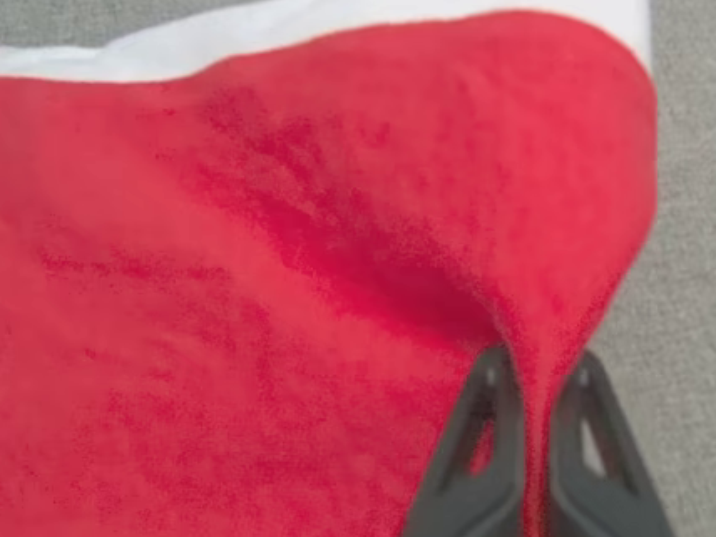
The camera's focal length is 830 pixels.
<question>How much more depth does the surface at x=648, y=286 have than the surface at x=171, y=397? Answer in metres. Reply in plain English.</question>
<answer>The camera's distance to the surface at x=648, y=286 is greater than its distance to the surface at x=171, y=397 by 0.04 meters.</answer>
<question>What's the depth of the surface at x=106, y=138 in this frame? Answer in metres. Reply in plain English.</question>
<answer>From where the picture was taken, the surface at x=106, y=138 is about 0.18 meters away.</answer>
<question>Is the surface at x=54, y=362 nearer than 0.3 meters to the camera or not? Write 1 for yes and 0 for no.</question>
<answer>1</answer>
